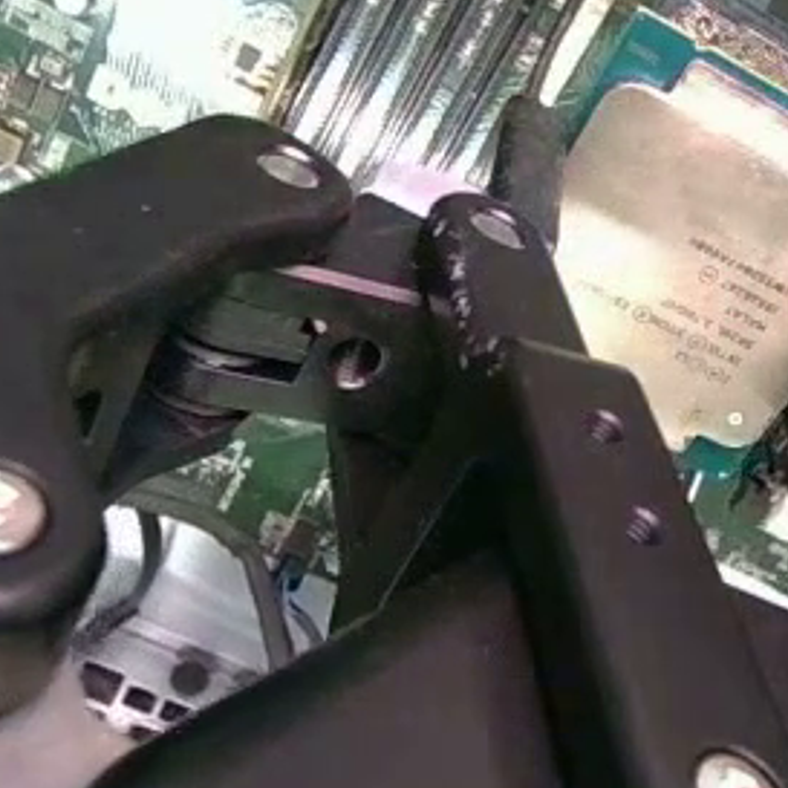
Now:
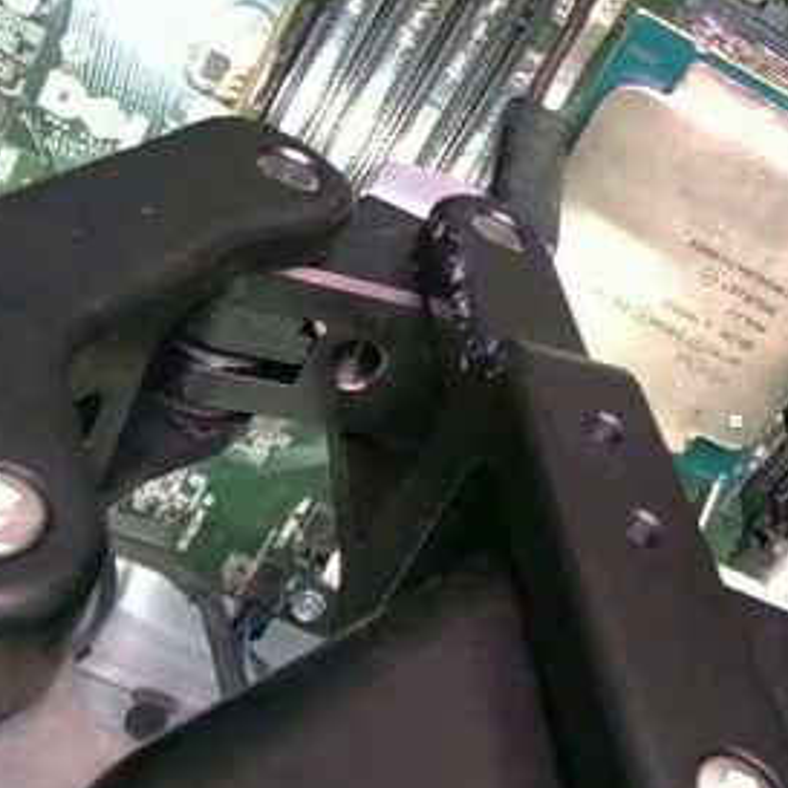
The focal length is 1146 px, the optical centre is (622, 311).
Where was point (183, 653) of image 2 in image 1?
[224, 612]
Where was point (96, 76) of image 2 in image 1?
[139, 70]
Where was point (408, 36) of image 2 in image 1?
[421, 24]
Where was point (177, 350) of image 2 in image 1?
on the gripper
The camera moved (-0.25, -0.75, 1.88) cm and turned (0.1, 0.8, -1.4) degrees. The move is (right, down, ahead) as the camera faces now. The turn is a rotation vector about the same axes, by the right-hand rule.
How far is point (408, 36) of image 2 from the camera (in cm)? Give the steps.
In image 1: (421, 24)
Lens distortion: small
Corrected for the turn = (421, 24) rotated by (-0.1, -0.8, 1.4) degrees = (412, 20)
Parallax in y = 20 - 36 = -16 px
Pixels from centre = 20 - 311 = -291 px
Depth = (focal length * move down - pixels from centre * move ahead) / parallax = (1146 * (-0.75) - (-291) * 1.88) / (-16) = (-859.5 - (-547.08)) / (-16) = -312.42 / (-16) = 19.5 cm
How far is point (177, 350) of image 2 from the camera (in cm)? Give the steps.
In image 1: it moves with the camera, so can't triangulate
Estimated depth ~ 9.7 cm
